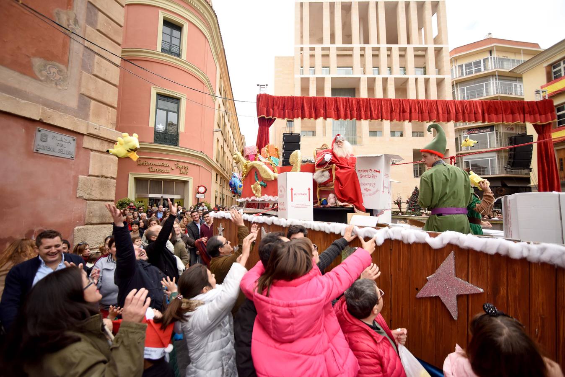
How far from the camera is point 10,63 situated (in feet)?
13.4

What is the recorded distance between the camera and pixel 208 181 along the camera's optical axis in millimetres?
16391

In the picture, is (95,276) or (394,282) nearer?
(394,282)

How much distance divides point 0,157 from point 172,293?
412 cm

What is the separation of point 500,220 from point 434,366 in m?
7.19

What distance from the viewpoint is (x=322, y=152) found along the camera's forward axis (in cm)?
521

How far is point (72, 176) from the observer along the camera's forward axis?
4867 millimetres

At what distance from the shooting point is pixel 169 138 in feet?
44.1

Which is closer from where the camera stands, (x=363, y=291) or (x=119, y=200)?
(x=363, y=291)

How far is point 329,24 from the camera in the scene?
82.2ft

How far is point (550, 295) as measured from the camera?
1.34 meters

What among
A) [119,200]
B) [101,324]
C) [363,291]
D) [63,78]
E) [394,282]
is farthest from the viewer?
[119,200]

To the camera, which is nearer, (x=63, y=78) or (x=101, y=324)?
(x=101, y=324)

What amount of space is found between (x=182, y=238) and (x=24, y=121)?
134 inches

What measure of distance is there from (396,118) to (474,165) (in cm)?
2163

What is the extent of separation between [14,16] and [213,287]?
566 cm

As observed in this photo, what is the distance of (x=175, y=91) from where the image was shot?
44.1 feet

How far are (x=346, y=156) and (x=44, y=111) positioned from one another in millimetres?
5577

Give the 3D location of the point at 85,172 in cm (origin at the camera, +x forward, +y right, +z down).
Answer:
(511, -399, -33)

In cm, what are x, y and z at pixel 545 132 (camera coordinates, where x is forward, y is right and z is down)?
(993, 1033, -218)

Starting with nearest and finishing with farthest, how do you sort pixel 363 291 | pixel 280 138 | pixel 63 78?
pixel 363 291 → pixel 63 78 → pixel 280 138

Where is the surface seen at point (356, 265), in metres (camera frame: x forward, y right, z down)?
(1.70, 0.50, 0.52)

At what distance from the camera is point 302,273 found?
4.78 feet
